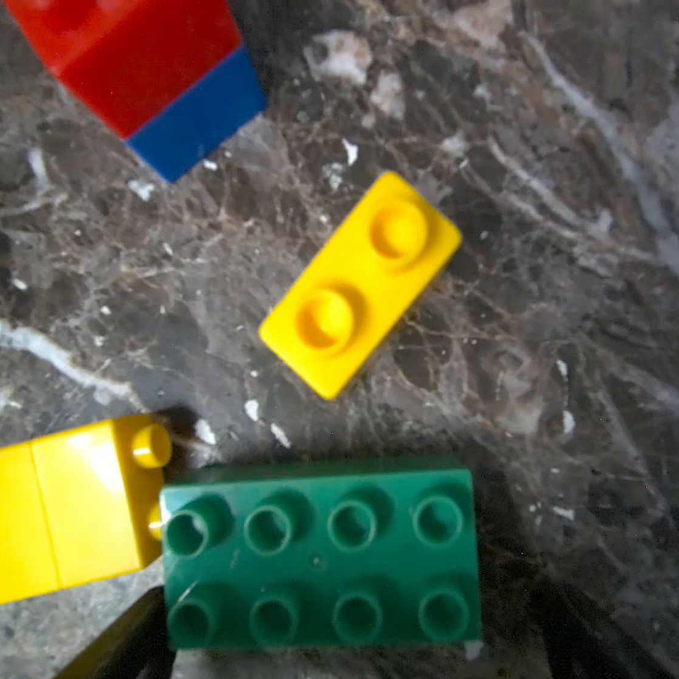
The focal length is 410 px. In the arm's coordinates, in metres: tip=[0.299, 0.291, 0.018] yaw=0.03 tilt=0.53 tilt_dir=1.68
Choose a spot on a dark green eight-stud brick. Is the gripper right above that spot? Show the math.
Dark green eight-stud brick: at (323, 552)
Spot straight below the gripper: (355, 605)
Error right in the image ≈ -0.006 m
Error up in the image ≈ 0.016 m
Image right, in the arm's axes = (cos(yaw), sin(yaw)) = (cos(0.03), sin(0.03)) = (1.000, 0.030)
Image up, in the arm's axes = (-sin(yaw), cos(yaw)) = (-0.030, 1.000)
Move = error right · image right + error up · image up = -0.006 · (1.000, 0.030) + 0.016 · (-0.030, 1.000) = (-0.006, 0.016) m
Goal = tip + move = (0.299, 0.291) + (-0.006, 0.016) = (0.293, 0.307) m
Distance to move = √((-0.006)² + 0.016²) = 0.017 m
Lined up (within 0.02 m)? 0.017 < 0.02, so yes
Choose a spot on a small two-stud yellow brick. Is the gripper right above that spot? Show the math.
Small two-stud yellow brick: at (359, 286)
Spot straight below the gripper: (355, 605)
Error right in the image ≈ 0.003 m
Error up in the image ≈ 0.060 m
Image right, in the arm's axes = (cos(yaw), sin(yaw)) = (cos(0.03), sin(0.03)) = (1.000, 0.030)
Image up, in the arm's axes = (-sin(yaw), cos(yaw)) = (-0.030, 1.000)
Move = error right · image right + error up · image up = 0.003 · (1.000, 0.030) + 0.060 · (-0.030, 1.000) = (0.001, 0.060) m
Goal = tip + move = (0.299, 0.291) + (0.001, 0.060) = (0.300, 0.351) m
Distance to move = √(0.001² + 0.060²) = 0.060 m
Lined up (within 0.02 m)? 0.060 ≥ 0.02, so no
